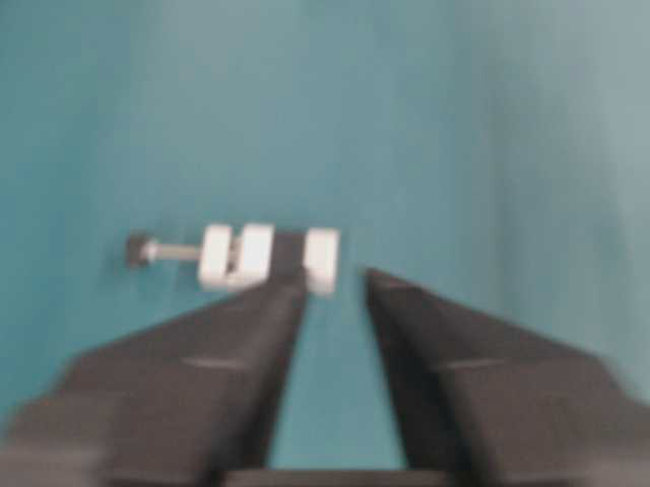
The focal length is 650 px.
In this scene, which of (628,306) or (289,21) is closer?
(628,306)

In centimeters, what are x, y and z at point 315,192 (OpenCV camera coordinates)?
(0.1, -2.7, 35.3)

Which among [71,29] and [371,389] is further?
[71,29]

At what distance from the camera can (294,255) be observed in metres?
0.31

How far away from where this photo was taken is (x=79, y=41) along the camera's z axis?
392mm

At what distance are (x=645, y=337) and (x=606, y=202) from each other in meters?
0.08

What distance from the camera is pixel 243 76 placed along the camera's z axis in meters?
0.38

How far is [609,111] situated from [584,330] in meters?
0.14

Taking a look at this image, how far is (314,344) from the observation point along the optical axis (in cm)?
31.9

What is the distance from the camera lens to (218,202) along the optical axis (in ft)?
1.15

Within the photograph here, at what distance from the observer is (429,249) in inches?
13.38

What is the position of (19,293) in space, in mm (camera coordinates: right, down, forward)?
(-149, 27, 328)

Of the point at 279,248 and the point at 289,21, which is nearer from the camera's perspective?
the point at 279,248

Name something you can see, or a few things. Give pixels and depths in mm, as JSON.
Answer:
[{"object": "block", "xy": [266, 260], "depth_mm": 311}]

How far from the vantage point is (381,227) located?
344 mm

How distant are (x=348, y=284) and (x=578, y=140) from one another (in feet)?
0.52

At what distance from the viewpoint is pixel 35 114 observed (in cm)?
37.2

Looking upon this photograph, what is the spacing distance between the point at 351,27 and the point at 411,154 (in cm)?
9.6
